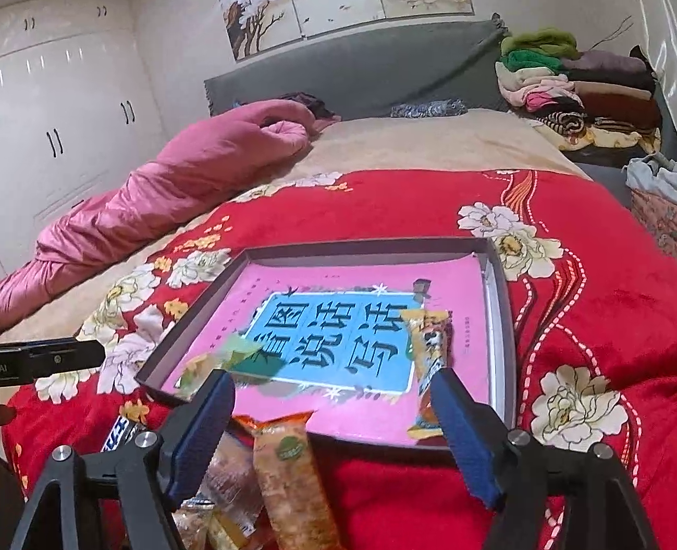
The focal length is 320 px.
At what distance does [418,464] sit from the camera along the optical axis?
154mm

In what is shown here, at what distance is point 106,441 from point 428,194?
553 millimetres

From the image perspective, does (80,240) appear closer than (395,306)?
No

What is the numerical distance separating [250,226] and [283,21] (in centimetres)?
224.6

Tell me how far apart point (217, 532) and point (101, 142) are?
2.828 meters

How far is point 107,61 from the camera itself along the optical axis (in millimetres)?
1769

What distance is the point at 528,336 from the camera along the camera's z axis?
210mm

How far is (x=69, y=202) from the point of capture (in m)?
1.679

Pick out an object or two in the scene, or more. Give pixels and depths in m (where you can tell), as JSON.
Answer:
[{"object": "pink quilt", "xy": [156, 205], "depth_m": 0.707}, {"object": "box", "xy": [505, 341], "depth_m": 0.206}, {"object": "grey headboard", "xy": [365, 64], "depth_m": 1.745}, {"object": "clear-wrapped pastry", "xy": [229, 487]}, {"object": "orange packet", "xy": [297, 487], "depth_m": 0.138}]

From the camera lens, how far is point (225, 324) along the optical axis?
33.1 cm

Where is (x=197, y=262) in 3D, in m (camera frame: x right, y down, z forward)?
(-0.208, -0.020, 0.442)

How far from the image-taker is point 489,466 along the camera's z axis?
0.208 ft

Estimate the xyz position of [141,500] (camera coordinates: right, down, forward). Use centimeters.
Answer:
(-4.3, 4.8, 4.6)

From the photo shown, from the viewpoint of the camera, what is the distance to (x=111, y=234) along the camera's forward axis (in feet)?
2.121

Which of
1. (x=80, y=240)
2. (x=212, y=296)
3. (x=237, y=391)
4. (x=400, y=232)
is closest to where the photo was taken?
(x=237, y=391)

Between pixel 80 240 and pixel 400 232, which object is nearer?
pixel 400 232

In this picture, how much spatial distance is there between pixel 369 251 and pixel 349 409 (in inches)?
7.58

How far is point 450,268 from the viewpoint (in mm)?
314
